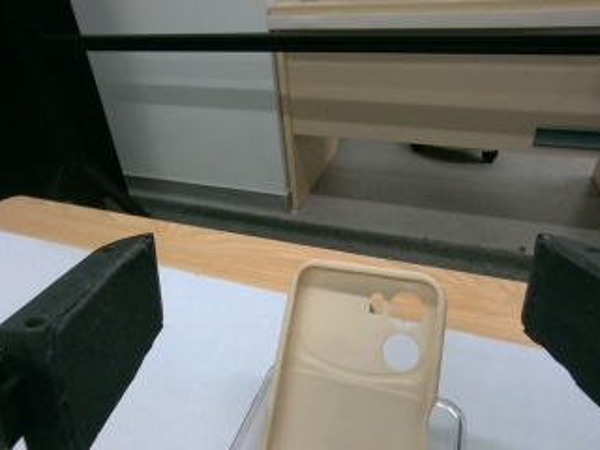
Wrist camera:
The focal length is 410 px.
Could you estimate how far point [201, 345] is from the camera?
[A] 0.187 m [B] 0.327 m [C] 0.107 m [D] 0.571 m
[B] 0.327 m
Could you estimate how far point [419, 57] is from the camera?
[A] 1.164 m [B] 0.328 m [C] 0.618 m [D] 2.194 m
[A] 1.164 m
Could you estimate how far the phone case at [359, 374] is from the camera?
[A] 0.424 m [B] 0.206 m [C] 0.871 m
[B] 0.206 m
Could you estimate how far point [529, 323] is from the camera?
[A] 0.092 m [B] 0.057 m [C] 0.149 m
[A] 0.092 m
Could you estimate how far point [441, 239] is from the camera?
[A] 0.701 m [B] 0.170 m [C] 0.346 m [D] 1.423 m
[D] 1.423 m
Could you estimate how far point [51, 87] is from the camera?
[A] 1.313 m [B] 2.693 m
[A] 1.313 m
